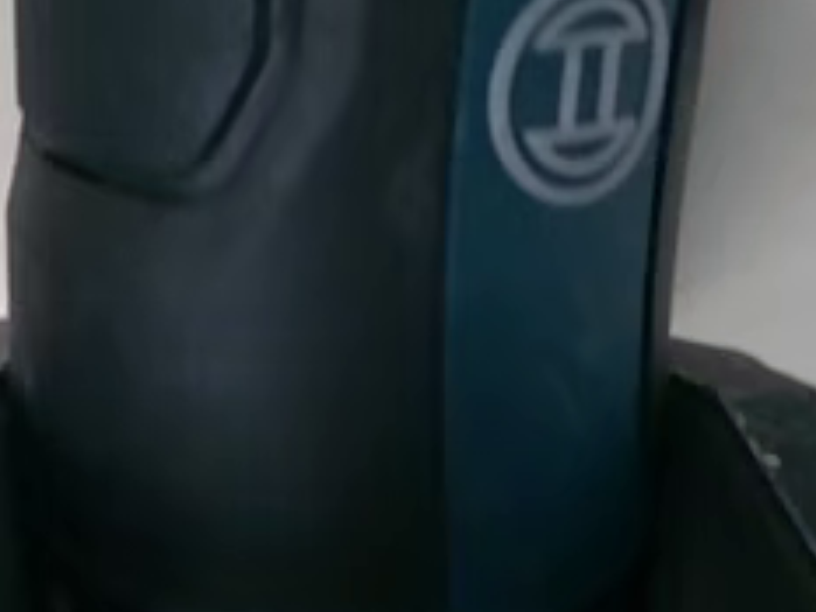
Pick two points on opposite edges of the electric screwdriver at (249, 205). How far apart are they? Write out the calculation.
True span ≈ 3.3 cm
Edge pixels: (12, 203), (674, 209)
Span in pixels = √((674 - 12)² + (209 - 203)²) = 662 px
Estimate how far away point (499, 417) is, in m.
0.066
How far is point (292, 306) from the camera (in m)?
0.063
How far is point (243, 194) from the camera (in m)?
0.062
